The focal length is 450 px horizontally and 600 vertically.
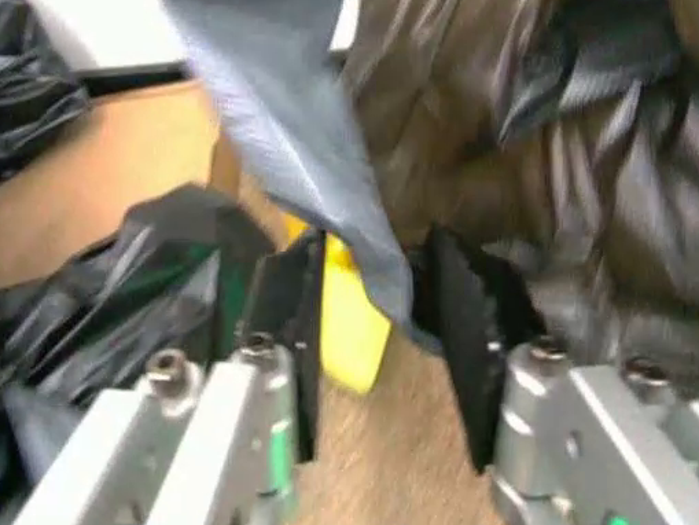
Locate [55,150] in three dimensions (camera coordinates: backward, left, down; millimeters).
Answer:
(-432, 293, -84)

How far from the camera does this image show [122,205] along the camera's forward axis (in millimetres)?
402

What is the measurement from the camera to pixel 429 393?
37.1 centimetres

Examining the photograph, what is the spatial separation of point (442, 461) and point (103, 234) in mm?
325

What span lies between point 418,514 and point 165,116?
0.362m

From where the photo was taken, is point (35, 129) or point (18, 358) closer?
point (18, 358)

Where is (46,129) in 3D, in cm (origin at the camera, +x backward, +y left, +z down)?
(-42.1, 29.5, -9.7)

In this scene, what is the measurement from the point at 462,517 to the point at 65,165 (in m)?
0.429

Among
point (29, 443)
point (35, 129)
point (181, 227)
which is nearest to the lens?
point (29, 443)

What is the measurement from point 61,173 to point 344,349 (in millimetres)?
303

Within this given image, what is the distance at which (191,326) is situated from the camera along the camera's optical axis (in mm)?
275

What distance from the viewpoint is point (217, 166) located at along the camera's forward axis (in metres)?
0.429

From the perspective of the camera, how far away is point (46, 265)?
38.0 centimetres

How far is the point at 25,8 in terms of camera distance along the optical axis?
412 mm

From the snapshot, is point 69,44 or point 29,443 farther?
point 69,44

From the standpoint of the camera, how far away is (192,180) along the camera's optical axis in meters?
0.409

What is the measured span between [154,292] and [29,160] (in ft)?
0.872

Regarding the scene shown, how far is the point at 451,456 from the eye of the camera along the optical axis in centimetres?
35.1

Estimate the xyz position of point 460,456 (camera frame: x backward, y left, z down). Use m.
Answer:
(-0.350, -0.087, 0.114)

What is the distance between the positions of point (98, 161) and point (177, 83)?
10.1 cm

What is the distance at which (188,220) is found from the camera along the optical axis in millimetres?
284

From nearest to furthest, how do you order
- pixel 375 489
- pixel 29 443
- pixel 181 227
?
pixel 29 443 < pixel 181 227 < pixel 375 489
